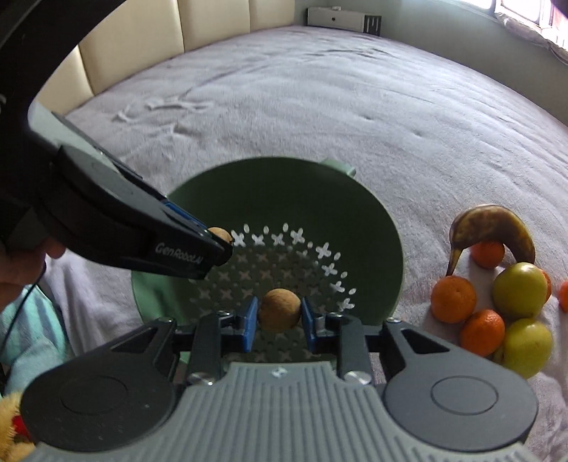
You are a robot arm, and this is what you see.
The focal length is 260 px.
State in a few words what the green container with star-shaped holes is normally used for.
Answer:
Draining or rinsing food
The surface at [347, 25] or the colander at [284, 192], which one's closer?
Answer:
colander at [284, 192]
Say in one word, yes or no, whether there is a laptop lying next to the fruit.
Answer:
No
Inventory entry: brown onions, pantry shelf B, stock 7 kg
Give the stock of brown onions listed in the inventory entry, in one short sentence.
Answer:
The listed stock of brown onions is 7 kg.
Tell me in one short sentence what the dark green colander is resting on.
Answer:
The colander is resting on a bed with a greyish cover.
